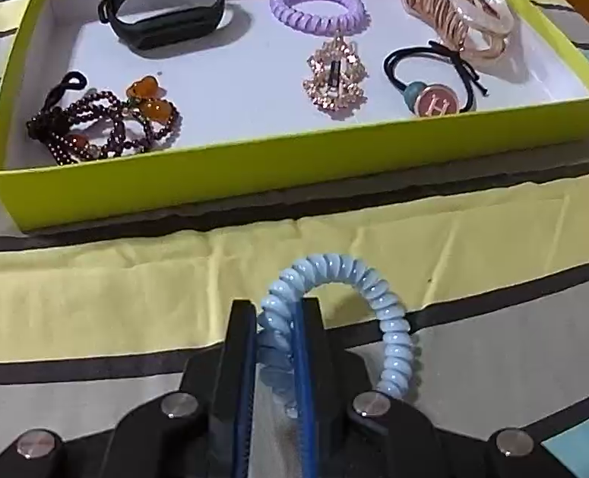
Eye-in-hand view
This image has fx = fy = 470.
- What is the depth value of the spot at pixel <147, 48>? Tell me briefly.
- Somewhere near 21.5 cm.
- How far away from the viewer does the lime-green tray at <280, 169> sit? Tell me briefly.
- Depth: 16.5 cm.
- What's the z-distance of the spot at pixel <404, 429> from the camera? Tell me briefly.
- Looks like 7.6 cm.
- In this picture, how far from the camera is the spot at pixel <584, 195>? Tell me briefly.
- It's 19.1 cm away.
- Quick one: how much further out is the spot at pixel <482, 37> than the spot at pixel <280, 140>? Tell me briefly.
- It's 6.1 cm deeper.
